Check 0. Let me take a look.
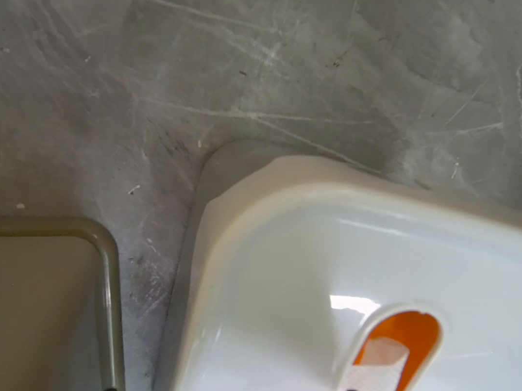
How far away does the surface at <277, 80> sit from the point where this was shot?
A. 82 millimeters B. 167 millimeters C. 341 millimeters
B. 167 millimeters
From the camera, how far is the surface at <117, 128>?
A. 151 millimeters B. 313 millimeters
A. 151 millimeters
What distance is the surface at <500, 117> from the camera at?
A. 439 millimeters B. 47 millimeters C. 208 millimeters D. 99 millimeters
C. 208 millimeters
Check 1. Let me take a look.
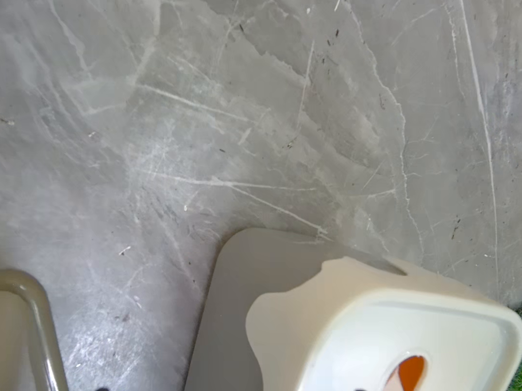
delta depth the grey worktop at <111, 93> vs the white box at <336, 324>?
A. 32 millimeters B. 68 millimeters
A. 32 millimeters
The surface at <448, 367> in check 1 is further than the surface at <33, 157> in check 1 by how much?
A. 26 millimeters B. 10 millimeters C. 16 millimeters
A. 26 millimeters
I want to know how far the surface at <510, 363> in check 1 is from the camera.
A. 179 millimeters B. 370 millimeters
A. 179 millimeters
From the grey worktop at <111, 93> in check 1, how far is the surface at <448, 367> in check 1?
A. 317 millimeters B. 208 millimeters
B. 208 millimeters
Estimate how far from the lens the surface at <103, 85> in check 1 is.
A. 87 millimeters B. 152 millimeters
B. 152 millimeters
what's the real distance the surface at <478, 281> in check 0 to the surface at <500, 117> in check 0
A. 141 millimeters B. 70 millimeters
A. 141 millimeters
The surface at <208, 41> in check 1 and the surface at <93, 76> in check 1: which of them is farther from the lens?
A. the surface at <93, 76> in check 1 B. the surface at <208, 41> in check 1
B. the surface at <208, 41> in check 1
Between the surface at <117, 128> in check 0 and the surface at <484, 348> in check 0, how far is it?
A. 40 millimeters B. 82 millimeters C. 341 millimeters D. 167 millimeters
D. 167 millimeters
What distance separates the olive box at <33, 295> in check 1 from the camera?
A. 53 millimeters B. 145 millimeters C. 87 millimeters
B. 145 millimeters
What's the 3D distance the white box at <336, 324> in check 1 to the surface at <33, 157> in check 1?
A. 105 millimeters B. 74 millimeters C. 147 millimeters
C. 147 millimeters
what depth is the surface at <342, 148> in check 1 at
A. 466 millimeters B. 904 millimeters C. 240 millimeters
C. 240 millimeters
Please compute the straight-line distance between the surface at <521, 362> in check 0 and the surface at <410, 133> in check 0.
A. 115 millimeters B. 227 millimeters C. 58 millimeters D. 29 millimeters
A. 115 millimeters
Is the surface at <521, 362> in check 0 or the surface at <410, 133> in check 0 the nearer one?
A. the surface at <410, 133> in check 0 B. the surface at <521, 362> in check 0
B. the surface at <521, 362> in check 0
